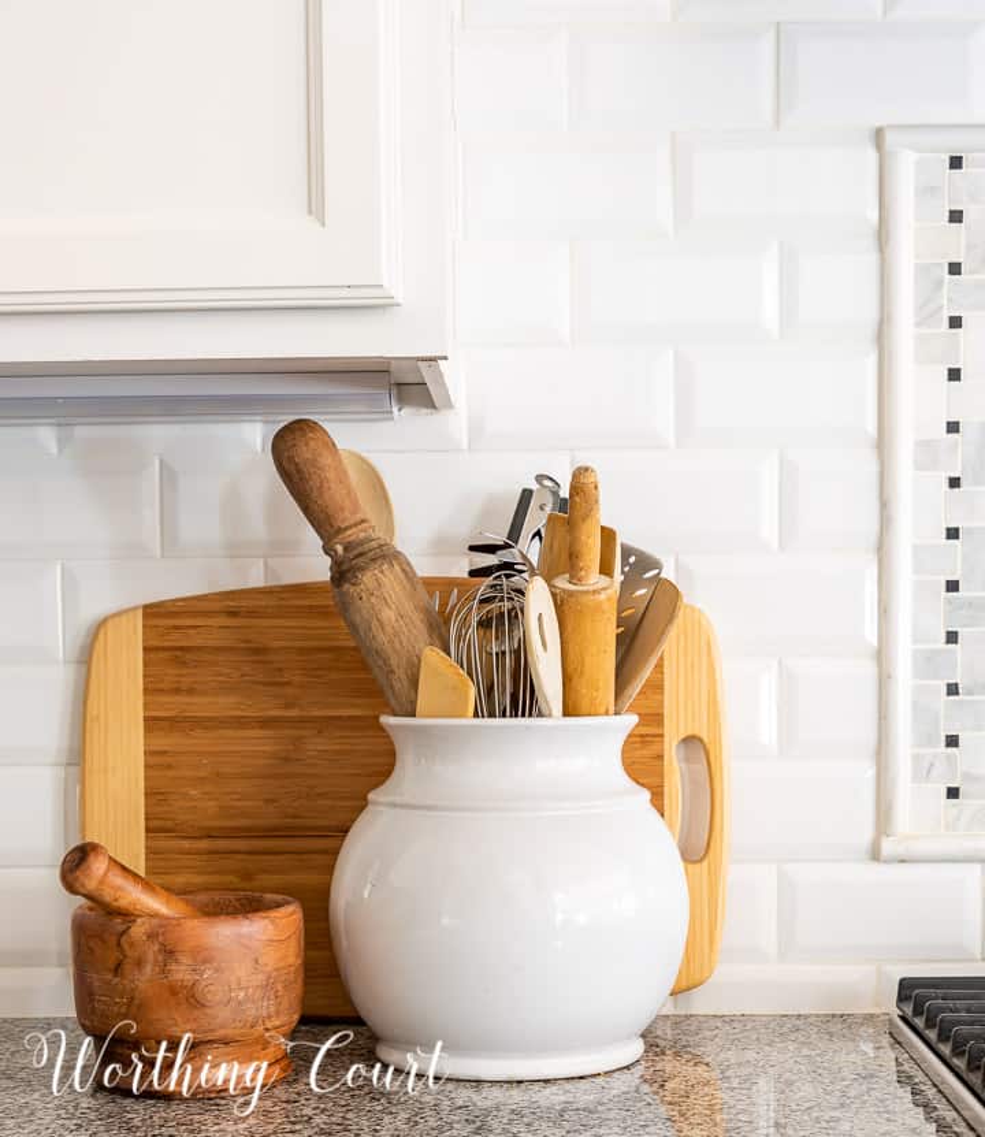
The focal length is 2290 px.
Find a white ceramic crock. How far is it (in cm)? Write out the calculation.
Location: (509, 900)
Edge pixels: (501, 720), (517, 1076)
Size in the image = √((517 - 501)² + (1076 - 720)²) = 356 px
Real size ≈ 23.1 cm
Depth = focal length · real size / size in the image = 2290 · 23.1 / 356 = 148.6 cm
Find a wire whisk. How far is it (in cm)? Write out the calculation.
Location: (495, 647)
Edge pixels: (486, 579), (505, 717)
Size in the image = √((505 - 486)² + (717 - 579)²) = 139 px
Real size ≈ 9.5 cm
Depth = focal length · real size / size in the image = 2290 · 9.5 / 139 = 156.5 cm
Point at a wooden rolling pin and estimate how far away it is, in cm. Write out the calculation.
Location: (361, 564)
Edge pixels: (293, 422), (413, 712)
Size in the image = √((413 - 293)² + (712 - 422)²) = 314 px
Real size ≈ 21.4 cm
Depth = focal length · real size / size in the image = 2290 · 21.4 / 314 = 156.1 cm
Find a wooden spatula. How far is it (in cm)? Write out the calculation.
Location: (646, 643)
Edge pixels: (616, 713), (672, 584)
Size in the image = √((672 - 616)² + (713 - 584)²) = 141 px
Real size ≈ 9.7 cm
Depth = focal length · real size / size in the image = 2290 · 9.7 / 141 = 157.5 cm
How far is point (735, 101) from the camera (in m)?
1.728
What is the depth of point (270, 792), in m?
1.682
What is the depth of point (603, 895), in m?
1.475
